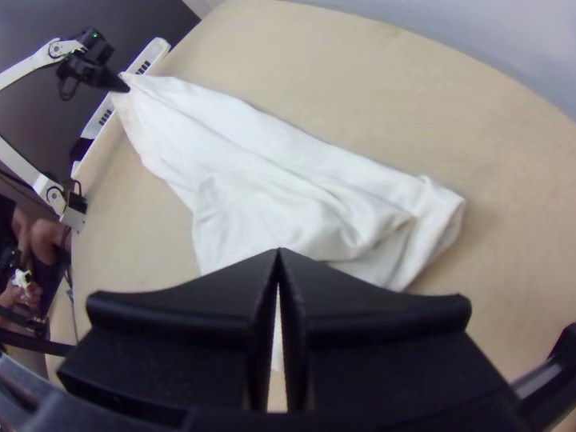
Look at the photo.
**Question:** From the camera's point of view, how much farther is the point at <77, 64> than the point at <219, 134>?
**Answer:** Seen from the camera, the point at <77, 64> lies further off than the point at <219, 134> by about 77 mm.

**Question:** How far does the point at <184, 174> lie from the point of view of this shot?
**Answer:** The distance between the camera and the point at <184, 174> comes out to 346 mm.

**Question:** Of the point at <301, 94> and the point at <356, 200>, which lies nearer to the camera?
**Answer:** The point at <301, 94> and the point at <356, 200> differ in depth, and the closer of them is the point at <356, 200>.

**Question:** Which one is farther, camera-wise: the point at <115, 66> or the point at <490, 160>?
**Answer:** Looking at the point at <115, 66> and the point at <490, 160>, the one further back is the point at <115, 66>.

